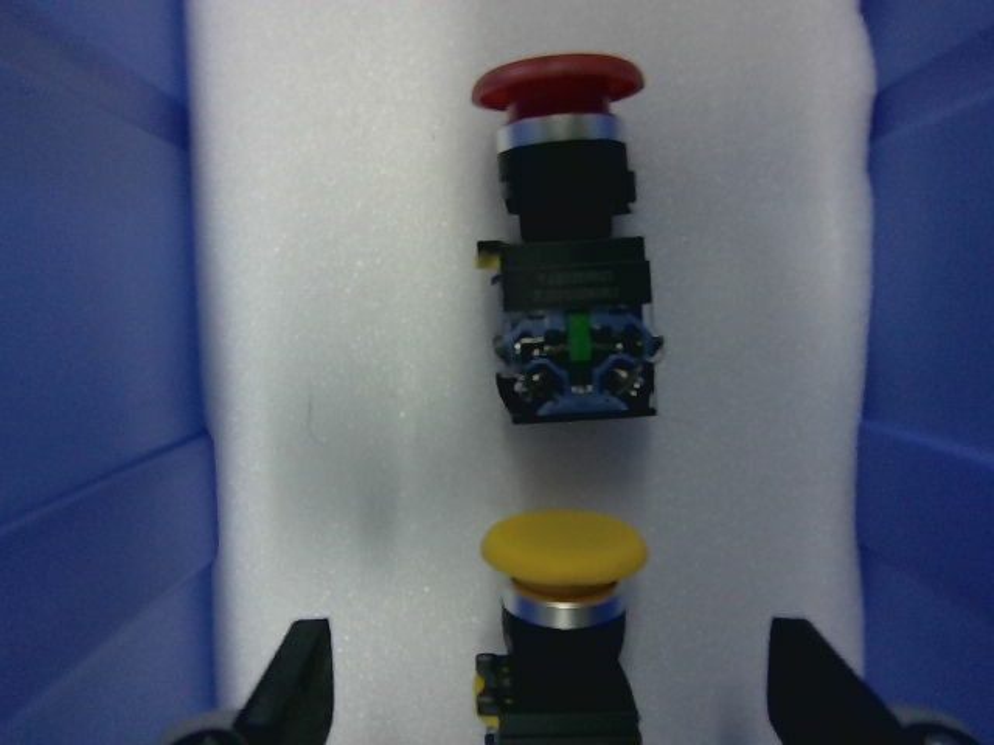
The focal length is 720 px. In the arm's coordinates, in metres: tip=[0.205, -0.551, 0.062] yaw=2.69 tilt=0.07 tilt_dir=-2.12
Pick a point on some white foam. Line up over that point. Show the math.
White foam: at (370, 453)
Going straight down, the gripper lands at: (556, 632)
Offset right in the image ≈ -0.046 m
Offset up in the image ≈ 0.037 m
Image right, in the arm's axes = (cos(yaw), sin(yaw)) = (cos(2.69), sin(2.69)) = (-0.900, 0.436)
Image up, in the arm's axes = (-sin(yaw), cos(yaw)) = (-0.436, -0.900)
Move = offset right × image right + offset up × image up = -0.046 × (-0.900, 0.436) + 0.037 × (-0.436, -0.900) = (0.025, -0.053) m
Goal = tip + move = (0.205, -0.551) + (0.025, -0.053) = (0.230, -0.604) m
Distance to move = √(0.025² + (-0.053)²) = 0.059 m
Lined up to begin with (within 0.02 m)? 0.059 ≥ 0.02, so no
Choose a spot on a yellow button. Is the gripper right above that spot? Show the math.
Yellow button: at (550, 547)
Going straight down, the gripper lands at: (556, 632)
Offset right in the image ≈ 0.000 m
Offset up in the image ≈ 0.017 m
Image right, in the arm's axes = (cos(yaw), sin(yaw)) = (cos(2.69), sin(2.69)) = (-0.900, 0.436)
Image up, in the arm's axes = (-sin(yaw), cos(yaw)) = (-0.436, -0.900)
Move = offset right × image right + offset up × image up = 0.000 × (-0.900, 0.436) + 0.017 × (-0.436, -0.900) = (-0.007, -0.015) m
Goal = tip + move = (0.205, -0.551) + (-0.007, -0.015) = (0.198, -0.566) m
Distance to move = √((-0.007)² + (-0.015)²) = 0.017 m
Lined up (within 0.02 m)? 0.017 < 0.02, so yes
